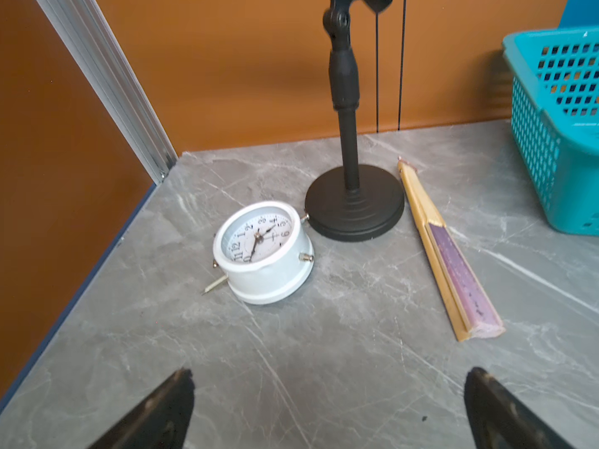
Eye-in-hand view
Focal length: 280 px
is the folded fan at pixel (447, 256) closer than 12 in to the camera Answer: yep
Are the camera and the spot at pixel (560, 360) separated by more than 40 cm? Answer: nope
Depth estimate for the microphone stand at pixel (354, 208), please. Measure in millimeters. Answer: The camera is 298 mm from the microphone stand at pixel (354, 208).
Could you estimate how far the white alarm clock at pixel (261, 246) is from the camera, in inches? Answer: Its depth is about 10.1 in.
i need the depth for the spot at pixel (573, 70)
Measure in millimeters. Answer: Estimated at 310 mm.
